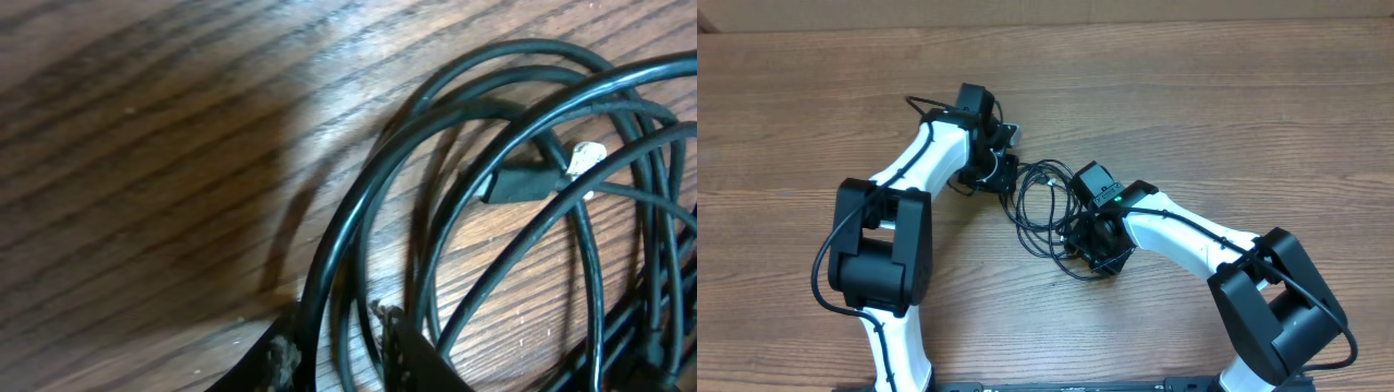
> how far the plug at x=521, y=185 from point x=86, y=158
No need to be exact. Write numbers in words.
eleven centimetres
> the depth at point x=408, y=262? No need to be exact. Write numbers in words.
eleven centimetres
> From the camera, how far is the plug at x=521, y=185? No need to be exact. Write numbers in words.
ten centimetres
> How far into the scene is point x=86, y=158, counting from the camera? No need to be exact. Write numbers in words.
seven centimetres
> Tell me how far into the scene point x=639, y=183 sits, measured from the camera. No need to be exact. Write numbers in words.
twelve centimetres
